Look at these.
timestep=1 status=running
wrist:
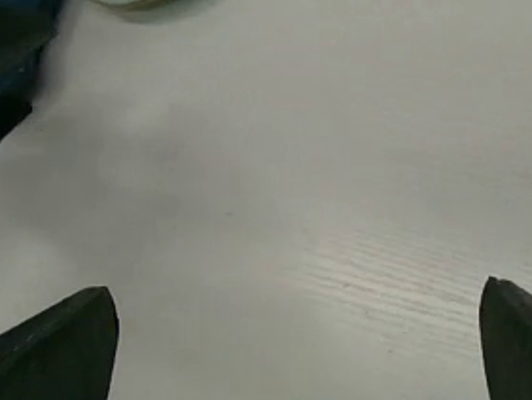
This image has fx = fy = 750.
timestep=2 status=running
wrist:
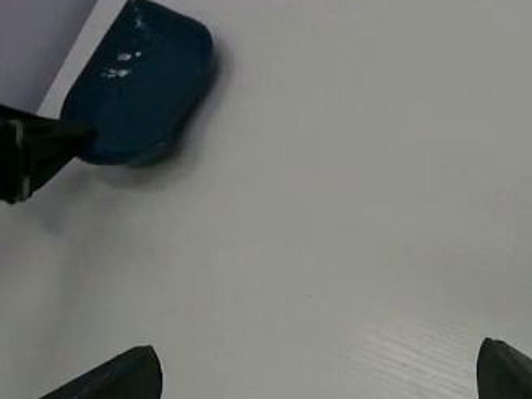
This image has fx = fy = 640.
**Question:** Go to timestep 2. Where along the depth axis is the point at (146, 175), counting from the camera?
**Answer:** 59.8 cm from the camera.

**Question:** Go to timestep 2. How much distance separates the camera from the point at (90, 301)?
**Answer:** Roughly 56.8 cm.

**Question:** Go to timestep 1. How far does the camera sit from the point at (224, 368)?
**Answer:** Depth: 39.4 cm.

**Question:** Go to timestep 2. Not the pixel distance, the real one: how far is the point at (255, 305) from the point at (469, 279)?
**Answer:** About 15.8 cm apart.

